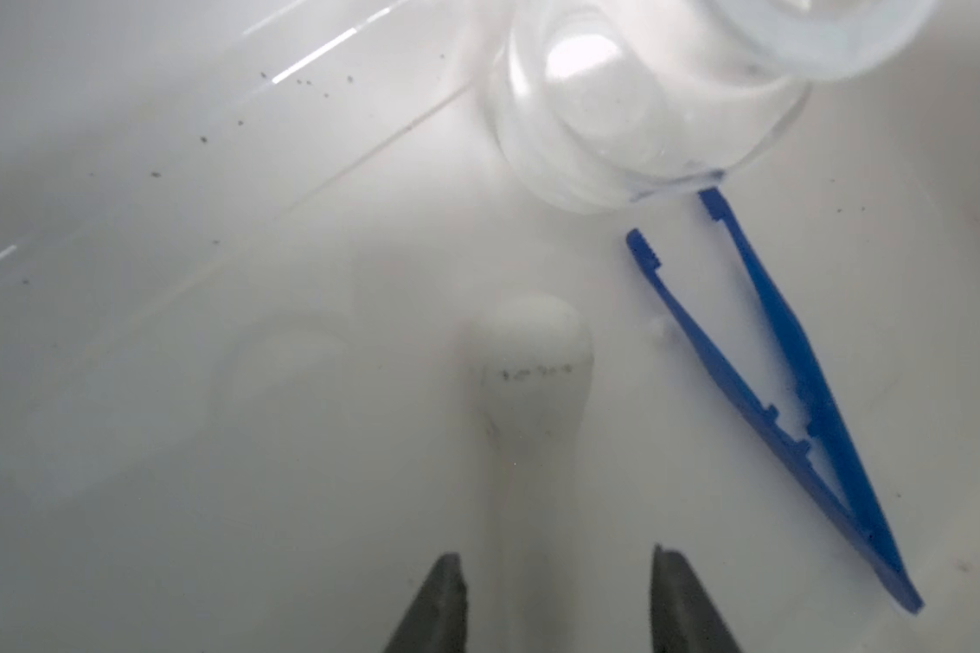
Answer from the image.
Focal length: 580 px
To slide the white pestle @ (530, 338) horizontally in the image until it touches the blue tweezers @ (859, 519), which way does the white pestle @ (530, 338) move, right or left?
Right
If the blue tweezers @ (859, 519) shifted slightly left in the frame, would the horizontal distance between the blue tweezers @ (859, 519) and the white pestle @ (530, 338) shrink?
Yes
